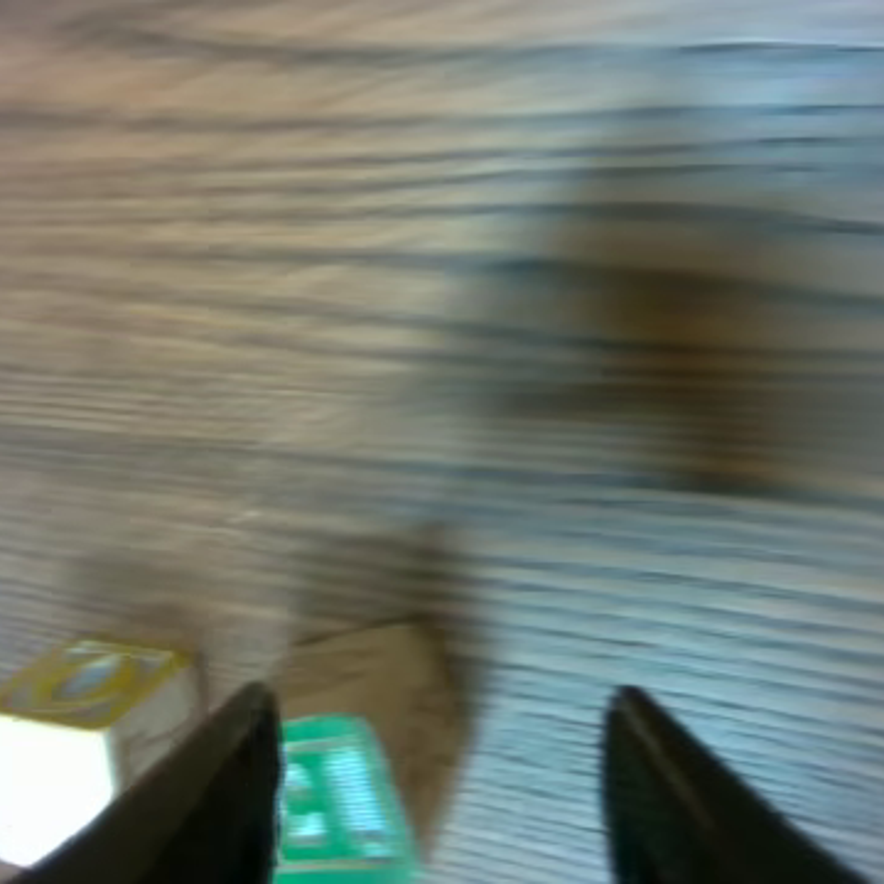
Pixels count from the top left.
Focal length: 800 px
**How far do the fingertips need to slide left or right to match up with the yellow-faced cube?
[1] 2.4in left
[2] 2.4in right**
1

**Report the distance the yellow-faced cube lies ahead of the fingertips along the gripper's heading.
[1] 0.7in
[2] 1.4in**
2

